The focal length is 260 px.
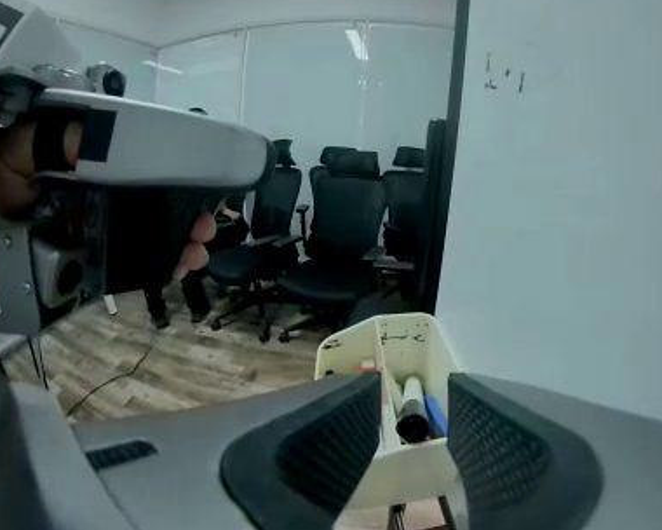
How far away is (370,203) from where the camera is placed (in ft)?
5.45

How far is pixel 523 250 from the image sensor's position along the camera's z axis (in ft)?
0.32

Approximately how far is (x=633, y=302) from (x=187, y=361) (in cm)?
195.5

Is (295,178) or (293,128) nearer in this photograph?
(295,178)

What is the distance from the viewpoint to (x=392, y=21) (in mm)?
1730

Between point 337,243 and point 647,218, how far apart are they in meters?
1.76

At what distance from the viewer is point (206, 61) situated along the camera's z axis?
91.51 inches

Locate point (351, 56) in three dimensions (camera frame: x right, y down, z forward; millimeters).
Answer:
(75, -1825, 1959)

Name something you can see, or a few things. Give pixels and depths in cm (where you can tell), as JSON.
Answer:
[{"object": "black-capped marker", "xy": [408, 421]}, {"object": "marker tray", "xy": [405, 480], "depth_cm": 14.0}]

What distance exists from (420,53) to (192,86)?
2.35 meters

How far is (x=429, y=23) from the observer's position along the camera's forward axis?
5.396 ft

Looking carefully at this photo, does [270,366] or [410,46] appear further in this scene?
[410,46]

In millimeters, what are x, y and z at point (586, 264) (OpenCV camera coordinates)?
(85, 1, 63)

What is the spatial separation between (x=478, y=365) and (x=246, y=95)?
116.10 inches

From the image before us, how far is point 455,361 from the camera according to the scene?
168 mm

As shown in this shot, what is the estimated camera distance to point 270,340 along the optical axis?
174.2 cm

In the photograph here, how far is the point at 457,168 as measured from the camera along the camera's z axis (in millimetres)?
163

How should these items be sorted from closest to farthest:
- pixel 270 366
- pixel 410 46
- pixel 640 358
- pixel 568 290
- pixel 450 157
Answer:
1. pixel 640 358
2. pixel 568 290
3. pixel 450 157
4. pixel 270 366
5. pixel 410 46
